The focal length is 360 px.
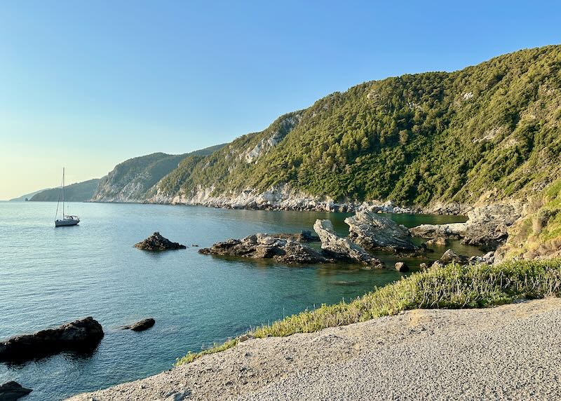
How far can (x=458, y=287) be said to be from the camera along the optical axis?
51.8 ft

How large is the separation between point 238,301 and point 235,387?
21.4m

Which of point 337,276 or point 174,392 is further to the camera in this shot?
point 337,276

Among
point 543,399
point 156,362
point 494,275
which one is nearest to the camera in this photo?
point 543,399

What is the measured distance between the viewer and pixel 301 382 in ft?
31.4

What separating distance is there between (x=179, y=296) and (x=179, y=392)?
2349 cm

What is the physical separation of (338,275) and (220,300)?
14507 mm

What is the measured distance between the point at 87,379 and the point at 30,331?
8988 mm

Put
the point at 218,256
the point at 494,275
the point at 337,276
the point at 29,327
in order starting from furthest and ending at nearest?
the point at 218,256 > the point at 337,276 > the point at 29,327 > the point at 494,275

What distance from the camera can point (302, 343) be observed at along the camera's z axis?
13.0m

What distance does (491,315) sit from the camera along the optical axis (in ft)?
43.4

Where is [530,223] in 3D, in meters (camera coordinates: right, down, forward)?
(21.18, 1.99, 30.80)

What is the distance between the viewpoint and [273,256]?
4994 cm

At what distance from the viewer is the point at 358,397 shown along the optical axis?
27.4ft

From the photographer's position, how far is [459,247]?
182 ft

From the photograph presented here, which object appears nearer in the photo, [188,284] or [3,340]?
[3,340]

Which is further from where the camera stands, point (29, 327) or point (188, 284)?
point (188, 284)

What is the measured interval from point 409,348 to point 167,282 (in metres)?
31.9

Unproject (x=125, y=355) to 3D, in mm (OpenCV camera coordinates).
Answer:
(-8707, 8747, 20469)

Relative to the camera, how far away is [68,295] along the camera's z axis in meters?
32.2

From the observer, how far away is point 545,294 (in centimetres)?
1532

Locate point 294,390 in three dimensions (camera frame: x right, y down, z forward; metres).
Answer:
(0.36, 4.78, 9.12)

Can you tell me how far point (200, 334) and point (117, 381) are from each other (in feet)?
21.2
